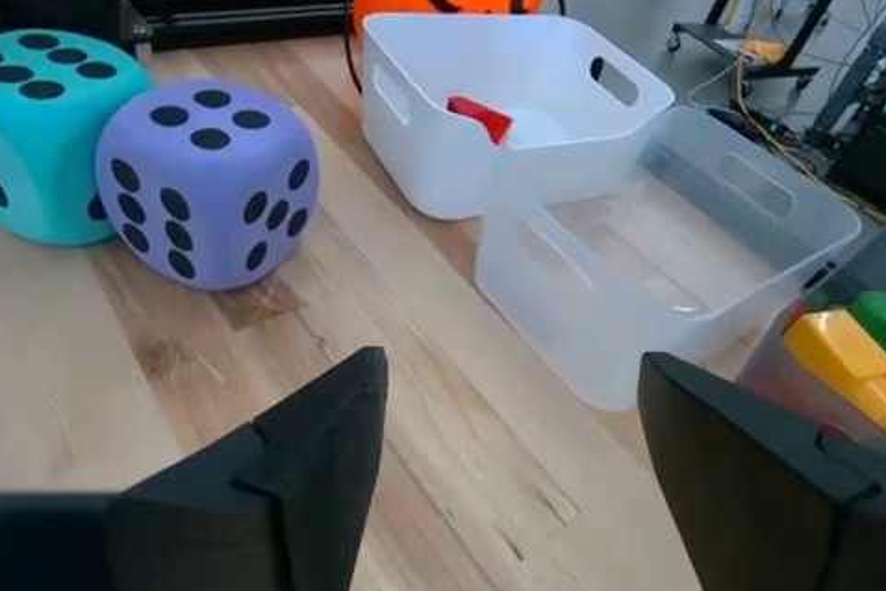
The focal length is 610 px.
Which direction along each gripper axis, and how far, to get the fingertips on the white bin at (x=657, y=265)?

Right by 0.124 metres, down by 0.085 metres, forward by 0.290 metres.

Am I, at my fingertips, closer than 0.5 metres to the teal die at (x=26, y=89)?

Yes.

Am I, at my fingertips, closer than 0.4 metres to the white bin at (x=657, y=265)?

Yes.

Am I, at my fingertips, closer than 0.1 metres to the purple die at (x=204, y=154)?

No.

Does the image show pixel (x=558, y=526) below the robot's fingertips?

Yes.

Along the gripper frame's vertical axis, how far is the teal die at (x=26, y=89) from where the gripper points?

Up by 0.038 metres.

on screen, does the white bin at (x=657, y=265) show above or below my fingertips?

Above.

